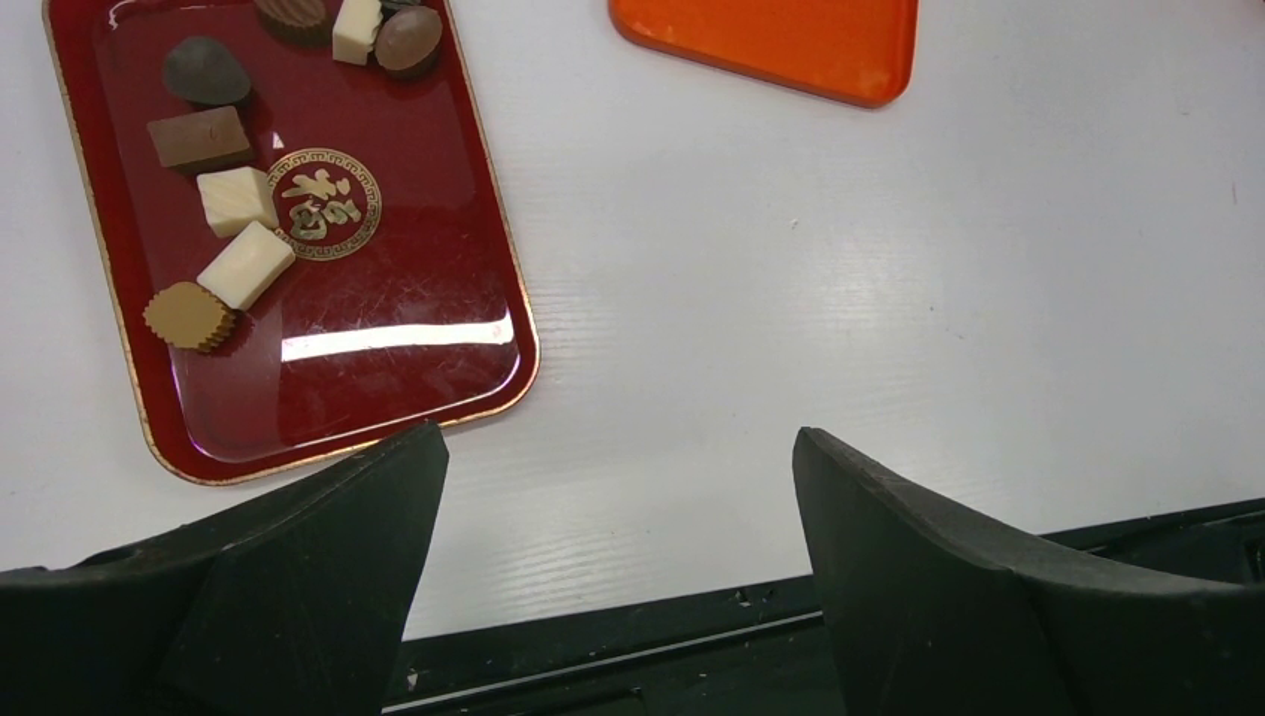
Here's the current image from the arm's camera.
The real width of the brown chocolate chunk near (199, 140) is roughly 2.5 cm.
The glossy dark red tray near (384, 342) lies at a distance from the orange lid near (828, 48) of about 30.2 cm.
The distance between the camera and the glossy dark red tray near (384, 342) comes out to 30.8 cm.
